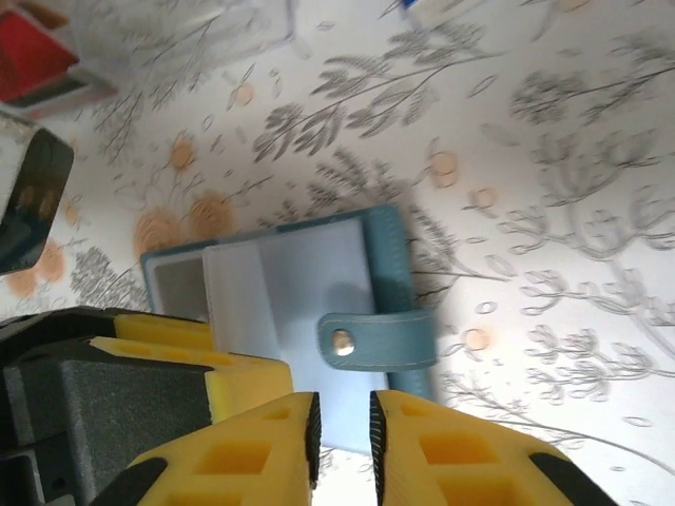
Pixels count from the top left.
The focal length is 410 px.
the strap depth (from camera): 15 cm
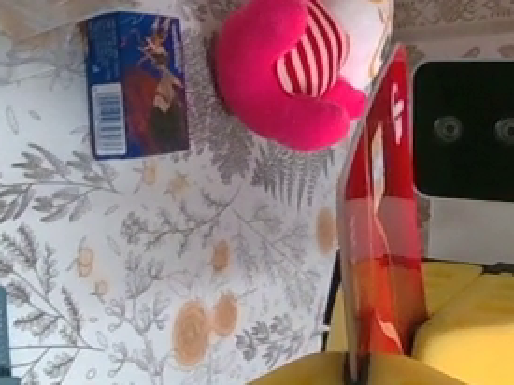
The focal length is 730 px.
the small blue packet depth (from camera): 36 cm
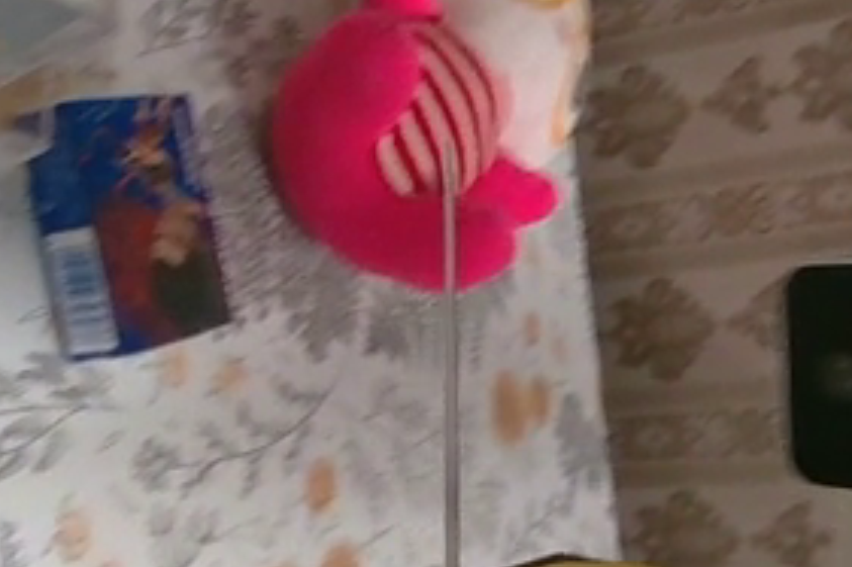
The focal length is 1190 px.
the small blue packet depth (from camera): 34 cm
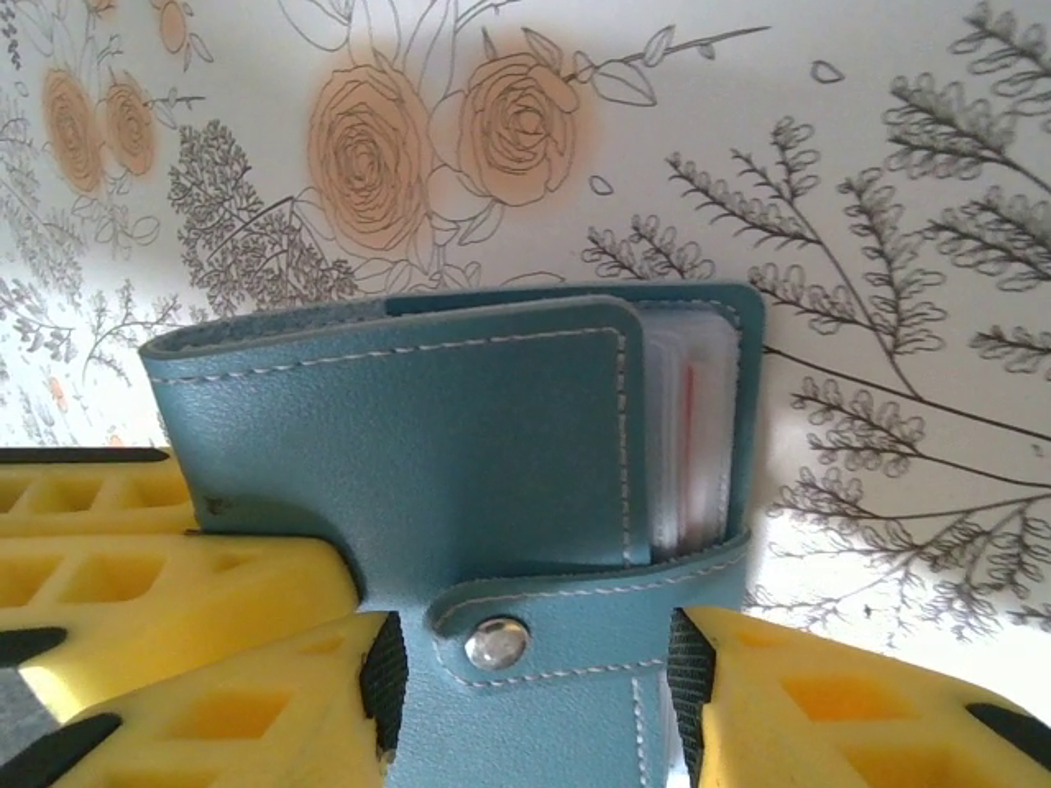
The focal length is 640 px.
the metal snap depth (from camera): 10 cm
